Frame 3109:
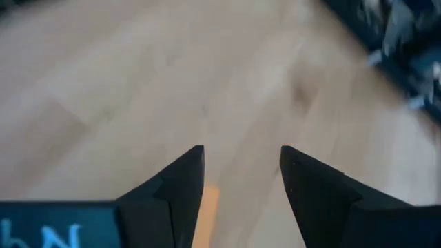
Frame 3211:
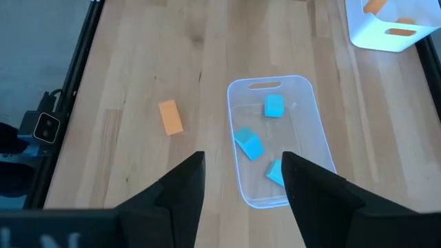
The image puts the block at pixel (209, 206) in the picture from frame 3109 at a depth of 16.7 centimetres.
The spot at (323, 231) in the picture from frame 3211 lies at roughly 6.7 centimetres from the camera.
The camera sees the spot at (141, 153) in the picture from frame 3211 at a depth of 39.4 centimetres.
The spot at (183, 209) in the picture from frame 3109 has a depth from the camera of 7.4 centimetres.
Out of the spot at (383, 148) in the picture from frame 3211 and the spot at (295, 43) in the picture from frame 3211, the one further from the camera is the spot at (295, 43) in the picture from frame 3211.
